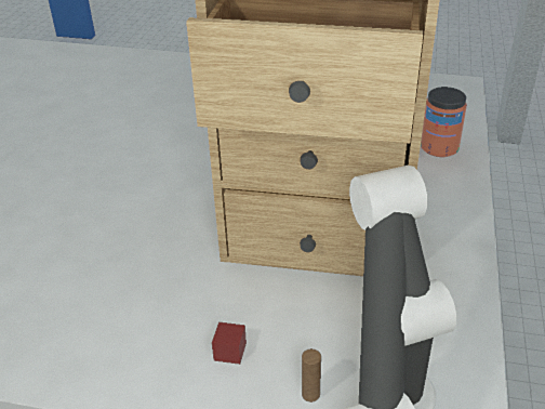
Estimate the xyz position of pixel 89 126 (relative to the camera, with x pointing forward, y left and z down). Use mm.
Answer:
(1596, 444, -190)

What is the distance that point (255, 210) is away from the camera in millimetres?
1097

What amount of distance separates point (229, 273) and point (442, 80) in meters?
0.909

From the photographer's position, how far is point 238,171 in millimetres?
1054

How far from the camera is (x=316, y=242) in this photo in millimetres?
1117

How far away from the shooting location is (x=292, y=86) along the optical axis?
2.635ft

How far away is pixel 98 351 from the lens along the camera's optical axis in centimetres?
104.5

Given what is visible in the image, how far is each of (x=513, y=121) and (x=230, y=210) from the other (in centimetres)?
181.2

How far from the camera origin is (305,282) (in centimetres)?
115.2

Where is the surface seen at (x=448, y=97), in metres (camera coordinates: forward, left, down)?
(1.392, -0.378, -0.229)

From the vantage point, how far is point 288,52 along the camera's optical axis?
805mm

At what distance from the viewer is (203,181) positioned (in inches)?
55.24

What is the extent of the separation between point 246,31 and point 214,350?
483 mm

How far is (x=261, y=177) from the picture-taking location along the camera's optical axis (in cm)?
105.4

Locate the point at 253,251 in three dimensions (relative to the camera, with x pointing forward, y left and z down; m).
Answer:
(1.155, 0.033, 0.083)
